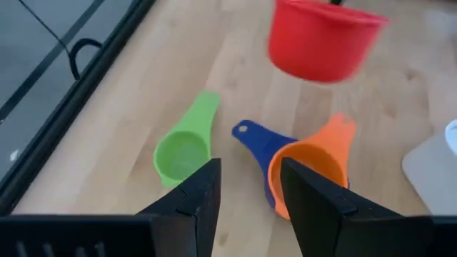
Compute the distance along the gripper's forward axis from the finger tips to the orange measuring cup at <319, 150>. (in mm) 131
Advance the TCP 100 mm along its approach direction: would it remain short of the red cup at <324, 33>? No
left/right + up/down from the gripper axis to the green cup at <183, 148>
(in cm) 7.2 to the left; 6.8 down
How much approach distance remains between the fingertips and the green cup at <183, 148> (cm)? 17.5
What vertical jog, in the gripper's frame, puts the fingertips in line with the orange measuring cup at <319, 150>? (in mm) 50 down
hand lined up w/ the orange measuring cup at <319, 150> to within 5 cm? No
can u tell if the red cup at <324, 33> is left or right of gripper right
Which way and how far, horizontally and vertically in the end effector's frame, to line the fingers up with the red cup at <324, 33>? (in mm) 54 to the right; 65 up
